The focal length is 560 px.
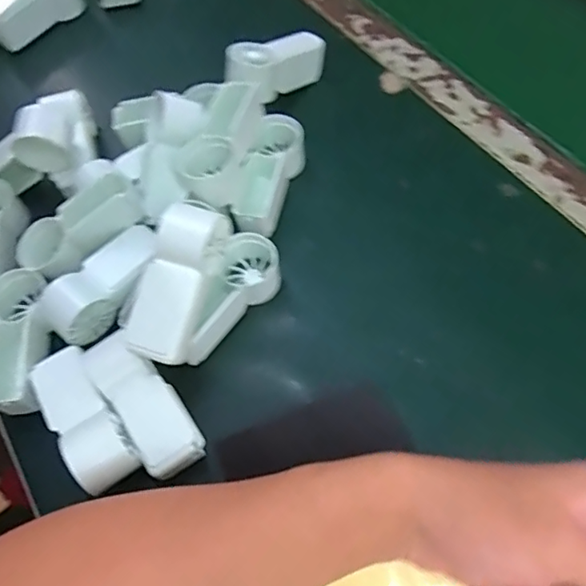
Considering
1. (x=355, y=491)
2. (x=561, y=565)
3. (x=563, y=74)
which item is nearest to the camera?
(x=561, y=565)

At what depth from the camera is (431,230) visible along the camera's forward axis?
40.4cm

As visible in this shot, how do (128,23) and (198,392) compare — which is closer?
(198,392)

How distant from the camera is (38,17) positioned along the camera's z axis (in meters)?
0.529

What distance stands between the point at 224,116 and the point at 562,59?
399 mm

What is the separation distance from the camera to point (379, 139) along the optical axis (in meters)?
0.451

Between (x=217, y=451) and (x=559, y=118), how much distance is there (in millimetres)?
507

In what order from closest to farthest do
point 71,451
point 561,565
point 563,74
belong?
point 561,565
point 71,451
point 563,74

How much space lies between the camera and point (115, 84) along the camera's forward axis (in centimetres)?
60.3

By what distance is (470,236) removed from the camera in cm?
39.5

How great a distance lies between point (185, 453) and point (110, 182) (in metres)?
0.184

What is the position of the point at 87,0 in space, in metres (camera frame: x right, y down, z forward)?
(-0.206, -0.293, 0.556)

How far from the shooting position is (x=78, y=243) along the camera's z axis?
0.375 meters

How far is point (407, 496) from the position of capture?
0.251 m

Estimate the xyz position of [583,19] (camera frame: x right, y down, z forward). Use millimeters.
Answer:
(294, -277, 562)

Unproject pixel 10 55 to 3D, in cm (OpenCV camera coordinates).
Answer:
(-27.1, -22.8, 53.3)

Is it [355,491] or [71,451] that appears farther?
[71,451]

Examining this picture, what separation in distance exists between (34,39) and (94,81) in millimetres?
69

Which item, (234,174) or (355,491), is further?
(234,174)

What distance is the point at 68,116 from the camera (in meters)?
0.425

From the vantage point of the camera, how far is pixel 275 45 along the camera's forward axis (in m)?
0.442

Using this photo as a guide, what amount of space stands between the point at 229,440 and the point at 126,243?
6.18 inches

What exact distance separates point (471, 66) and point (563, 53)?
93 mm
